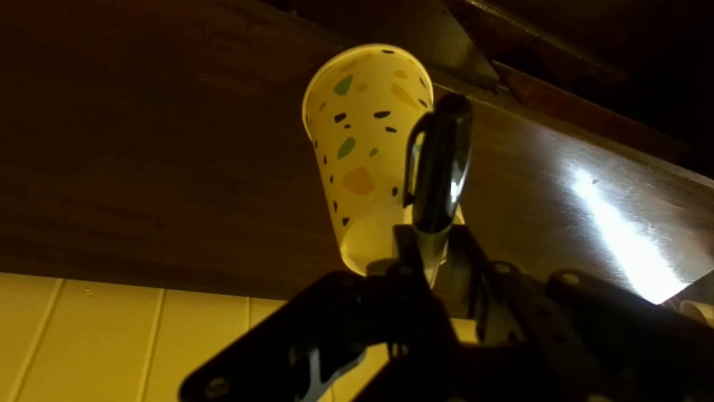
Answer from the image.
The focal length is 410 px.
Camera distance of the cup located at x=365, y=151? 19.0 centimeters.
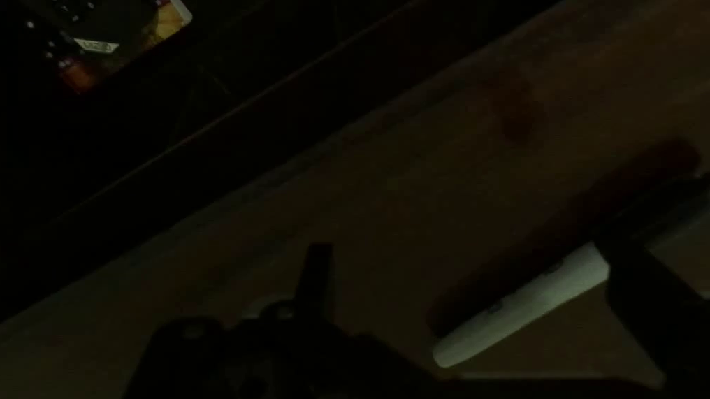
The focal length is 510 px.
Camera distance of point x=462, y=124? 16.7 centimeters.
